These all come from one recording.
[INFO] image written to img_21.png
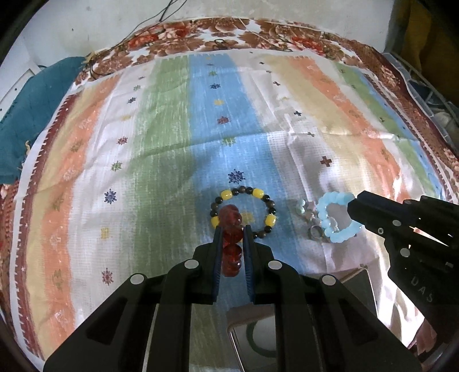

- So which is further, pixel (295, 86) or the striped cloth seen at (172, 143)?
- Pixel (295, 86).
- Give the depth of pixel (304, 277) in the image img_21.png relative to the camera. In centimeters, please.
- 7 centimetres.
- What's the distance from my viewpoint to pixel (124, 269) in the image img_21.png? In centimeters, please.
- 17 centimetres.
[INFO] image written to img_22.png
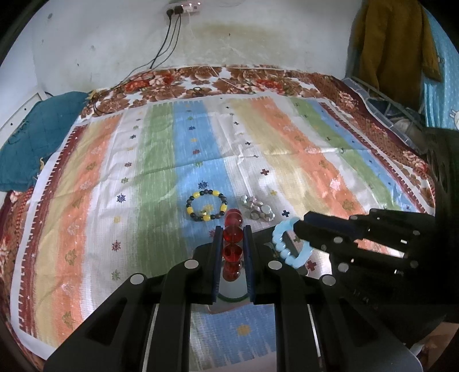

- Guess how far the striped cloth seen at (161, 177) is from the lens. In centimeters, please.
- 38 centimetres.
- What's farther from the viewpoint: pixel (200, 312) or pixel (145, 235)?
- Pixel (145, 235).
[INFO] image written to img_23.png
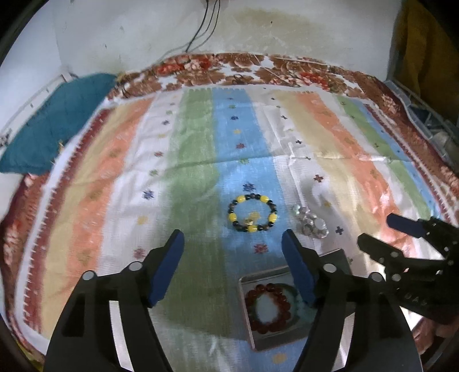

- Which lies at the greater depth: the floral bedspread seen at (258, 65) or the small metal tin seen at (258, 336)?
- The floral bedspread.
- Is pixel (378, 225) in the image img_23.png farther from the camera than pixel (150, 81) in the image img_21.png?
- No.
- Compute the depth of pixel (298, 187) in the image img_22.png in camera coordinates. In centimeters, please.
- 39 centimetres.
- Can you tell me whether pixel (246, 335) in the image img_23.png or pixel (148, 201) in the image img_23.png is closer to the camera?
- Pixel (246, 335) in the image img_23.png.
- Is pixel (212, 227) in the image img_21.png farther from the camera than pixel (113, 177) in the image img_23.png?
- No.
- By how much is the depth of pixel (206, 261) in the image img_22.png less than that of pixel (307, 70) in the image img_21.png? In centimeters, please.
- 33 centimetres.
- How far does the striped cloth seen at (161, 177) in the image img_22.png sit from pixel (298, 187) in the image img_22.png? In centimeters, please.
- 32 centimetres.
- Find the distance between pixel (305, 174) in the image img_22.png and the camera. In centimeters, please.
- 42 centimetres.
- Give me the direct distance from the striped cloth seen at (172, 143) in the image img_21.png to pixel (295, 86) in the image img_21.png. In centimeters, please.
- 31 centimetres.
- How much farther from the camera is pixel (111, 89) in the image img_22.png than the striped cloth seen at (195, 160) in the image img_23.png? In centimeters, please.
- 30 centimetres.
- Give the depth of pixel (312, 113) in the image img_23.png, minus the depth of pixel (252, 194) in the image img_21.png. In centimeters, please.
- 27 centimetres.
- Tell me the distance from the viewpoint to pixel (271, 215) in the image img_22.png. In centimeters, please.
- 33 centimetres.
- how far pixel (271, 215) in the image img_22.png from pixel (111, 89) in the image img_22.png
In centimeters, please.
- 99 centimetres.
